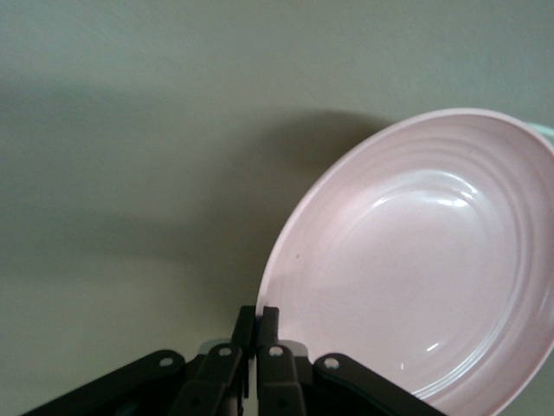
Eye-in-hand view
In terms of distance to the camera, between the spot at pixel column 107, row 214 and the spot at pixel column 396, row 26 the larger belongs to the spot at pixel column 107, row 214.
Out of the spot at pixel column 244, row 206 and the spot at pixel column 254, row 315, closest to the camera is the spot at pixel column 254, row 315.
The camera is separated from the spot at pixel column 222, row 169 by 24.1 cm.
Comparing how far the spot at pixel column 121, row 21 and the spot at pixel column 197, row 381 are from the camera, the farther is the spot at pixel column 121, row 21.
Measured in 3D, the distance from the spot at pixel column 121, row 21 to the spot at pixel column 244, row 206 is 14.3 cm.
